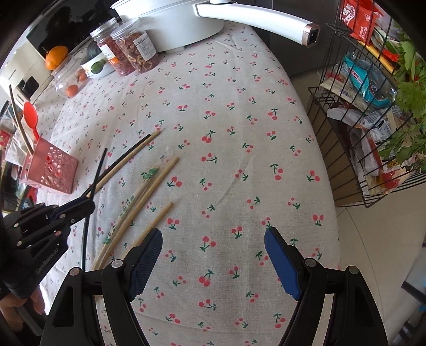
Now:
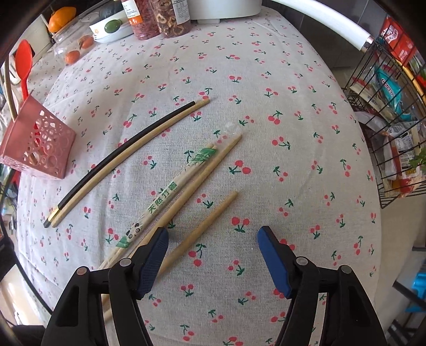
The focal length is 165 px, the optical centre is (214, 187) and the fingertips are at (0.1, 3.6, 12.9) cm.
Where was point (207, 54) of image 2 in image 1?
[165, 87]
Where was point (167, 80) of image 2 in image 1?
[135, 117]
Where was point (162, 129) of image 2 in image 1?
[129, 157]
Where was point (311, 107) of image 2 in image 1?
[246, 119]
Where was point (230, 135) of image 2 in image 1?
[170, 158]
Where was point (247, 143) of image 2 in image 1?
[182, 162]
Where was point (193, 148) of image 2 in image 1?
[146, 170]
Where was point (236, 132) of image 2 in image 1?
[175, 155]
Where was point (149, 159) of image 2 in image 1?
[121, 179]
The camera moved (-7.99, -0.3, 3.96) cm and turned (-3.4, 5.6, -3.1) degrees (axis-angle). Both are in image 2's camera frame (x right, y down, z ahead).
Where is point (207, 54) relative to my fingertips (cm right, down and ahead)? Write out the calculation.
In image 1: (165, 87)
Lens distortion: too large to triangulate
Depth ≈ 16.3 cm
Right of the camera ≈ -0.9 cm
Down from the camera ≈ -17.4 cm
From the fingertips = (right, down, depth) - fingertips = (-0.9, -17.4, 16.3) - (0.1, 3.6, 12.9) = (-1.0, -21.0, 3.4) cm
Would closing now pinch that exact spot? no
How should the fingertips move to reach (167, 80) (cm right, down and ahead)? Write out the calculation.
In image 1: (135, 117)
Lens distortion: too large to triangulate
Depth ≈ 15.7 cm
Right of the camera ≈ -5.5 cm
Down from the camera ≈ -12.5 cm
From the fingertips = (right, down, depth) - fingertips = (-5.5, -12.5, 15.7) - (0.1, 3.6, 12.9) = (-5.6, -16.1, 2.8) cm
Would closing now pinch that exact spot? no
